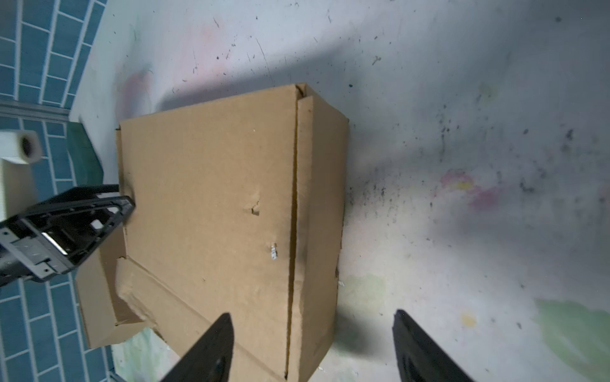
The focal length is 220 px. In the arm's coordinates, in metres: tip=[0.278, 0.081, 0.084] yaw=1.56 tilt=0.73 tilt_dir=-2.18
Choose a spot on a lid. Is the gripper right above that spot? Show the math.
Lid: at (211, 204)
Going straight down, the gripper lands at: (368, 269)
Error right in the image: about -0.100 m
Error up in the image: about 0.042 m
Image right, in the arm's axes = (cos(yaw), sin(yaw)) = (cos(1.56), sin(1.56)) = (0.011, 1.000)
Image up, in the arm's axes = (-sin(yaw), cos(yaw)) = (-1.000, 0.011)
Move = error right * image right + error up * image up = -0.100 * (0.011, 1.000) + 0.042 * (-1.000, 0.011) = (-0.043, -0.100) m
New position = tip + move = (0.278, 0.081) + (-0.043, -0.100) = (0.235, -0.019) m
Distance to move = sqrt((-0.043)^2 + (-0.100)^2) = 0.109 m
Lined up (within 0.02 m)? 0.109 >= 0.02, so no
